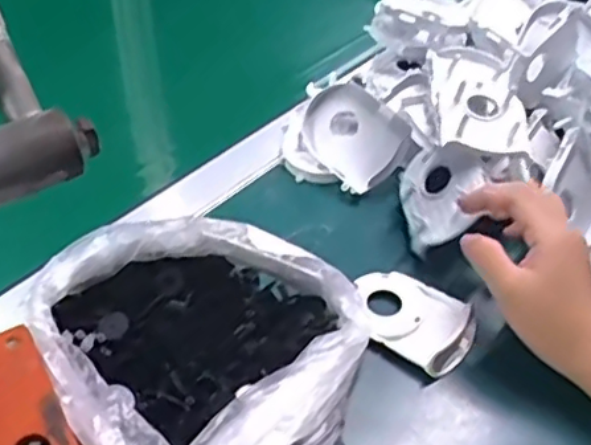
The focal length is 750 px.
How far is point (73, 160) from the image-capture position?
0.900 ft

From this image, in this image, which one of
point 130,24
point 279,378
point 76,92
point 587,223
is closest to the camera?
point 279,378

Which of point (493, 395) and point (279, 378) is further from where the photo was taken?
point (493, 395)

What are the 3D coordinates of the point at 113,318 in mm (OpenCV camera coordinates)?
(-112, 59, 464)

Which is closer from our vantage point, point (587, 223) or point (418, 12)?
point (587, 223)

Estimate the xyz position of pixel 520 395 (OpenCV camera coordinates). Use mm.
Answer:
(135, 104, 461)

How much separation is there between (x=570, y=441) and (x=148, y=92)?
2.692ft

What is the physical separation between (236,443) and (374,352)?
133 mm

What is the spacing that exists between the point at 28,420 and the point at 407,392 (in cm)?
22.4

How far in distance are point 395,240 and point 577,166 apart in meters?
0.140

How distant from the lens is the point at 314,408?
1.332 ft

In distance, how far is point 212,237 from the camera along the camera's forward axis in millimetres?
469

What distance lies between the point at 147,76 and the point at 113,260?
0.672 metres

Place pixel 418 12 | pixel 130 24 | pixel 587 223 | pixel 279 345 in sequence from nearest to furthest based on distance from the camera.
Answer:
pixel 279 345, pixel 587 223, pixel 418 12, pixel 130 24

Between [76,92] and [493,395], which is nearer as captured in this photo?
[493,395]

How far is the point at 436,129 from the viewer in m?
0.530

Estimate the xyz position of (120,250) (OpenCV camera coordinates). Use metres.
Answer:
(-0.106, 0.017, 0.455)

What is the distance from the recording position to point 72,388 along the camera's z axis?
39.3 cm

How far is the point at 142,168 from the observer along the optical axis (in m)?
1.227

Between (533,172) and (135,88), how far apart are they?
27.47 inches

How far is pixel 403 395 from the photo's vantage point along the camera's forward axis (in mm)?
468

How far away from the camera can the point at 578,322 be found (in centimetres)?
43.5

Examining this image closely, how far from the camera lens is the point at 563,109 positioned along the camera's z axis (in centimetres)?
56.8
